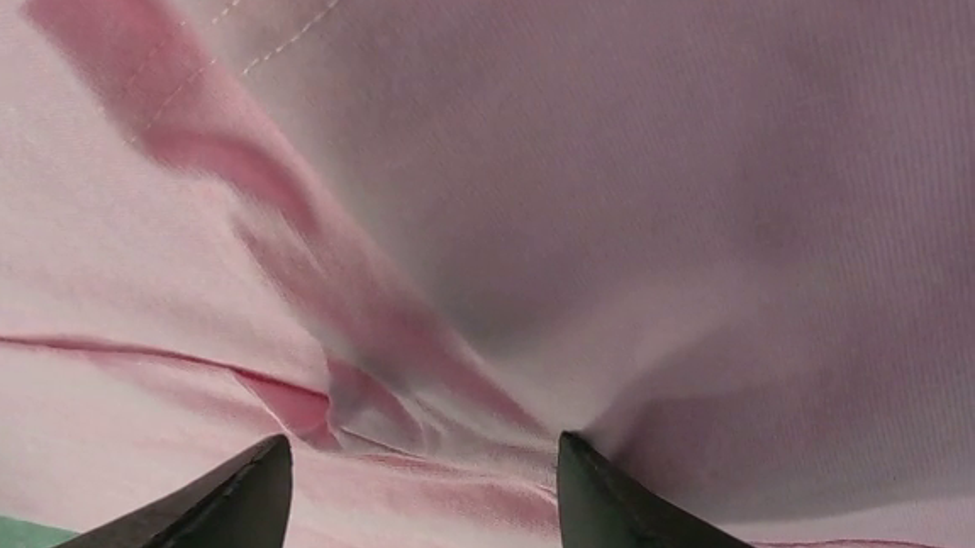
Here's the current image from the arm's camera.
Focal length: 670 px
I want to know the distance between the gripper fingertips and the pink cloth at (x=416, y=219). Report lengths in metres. 0.056 metres
